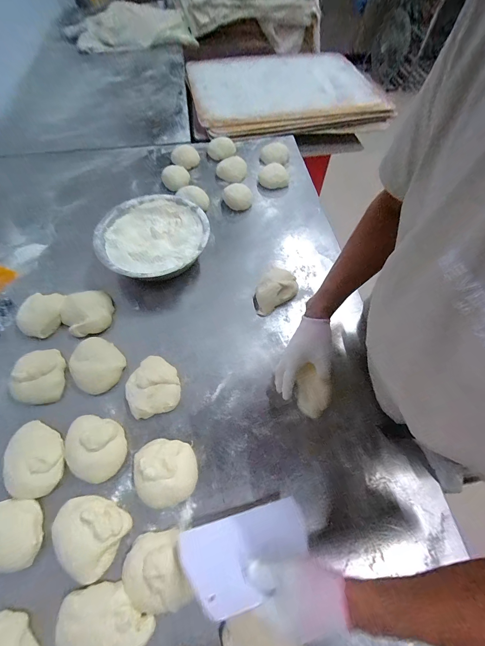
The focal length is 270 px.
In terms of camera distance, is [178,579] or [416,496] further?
[416,496]

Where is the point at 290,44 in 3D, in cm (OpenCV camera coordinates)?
(33.0, -194.4, 192.2)

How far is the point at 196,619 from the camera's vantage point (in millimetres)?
410

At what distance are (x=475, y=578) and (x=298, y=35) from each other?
2820mm

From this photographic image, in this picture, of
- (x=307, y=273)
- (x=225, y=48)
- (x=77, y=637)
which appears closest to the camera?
(x=77, y=637)

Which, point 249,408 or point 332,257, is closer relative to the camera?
point 249,408

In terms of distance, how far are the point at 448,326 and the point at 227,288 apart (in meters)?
0.523

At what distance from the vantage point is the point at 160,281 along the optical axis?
726 millimetres

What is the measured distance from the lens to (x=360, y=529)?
18.62 inches

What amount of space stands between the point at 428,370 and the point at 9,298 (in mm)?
915

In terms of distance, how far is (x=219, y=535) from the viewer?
0.415 m

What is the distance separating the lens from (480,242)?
0.222 metres

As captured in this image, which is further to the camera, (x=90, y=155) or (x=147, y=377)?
(x=90, y=155)

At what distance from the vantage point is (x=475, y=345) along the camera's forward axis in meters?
0.253

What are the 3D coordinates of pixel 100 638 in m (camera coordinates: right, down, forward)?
(-0.206, 0.459, 0.386)

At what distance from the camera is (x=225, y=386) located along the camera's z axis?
23.21 inches

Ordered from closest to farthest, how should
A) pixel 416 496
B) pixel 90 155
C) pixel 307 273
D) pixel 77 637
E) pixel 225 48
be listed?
pixel 77 637, pixel 416 496, pixel 307 273, pixel 90 155, pixel 225 48

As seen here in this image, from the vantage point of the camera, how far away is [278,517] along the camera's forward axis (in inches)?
18.29

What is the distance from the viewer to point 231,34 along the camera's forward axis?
1763 mm

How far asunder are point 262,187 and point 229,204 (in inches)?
4.76

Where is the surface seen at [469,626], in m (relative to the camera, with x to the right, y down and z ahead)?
(0.226, 0.303, 0.267)

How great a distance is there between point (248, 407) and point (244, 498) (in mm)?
164

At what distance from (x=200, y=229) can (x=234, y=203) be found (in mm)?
230
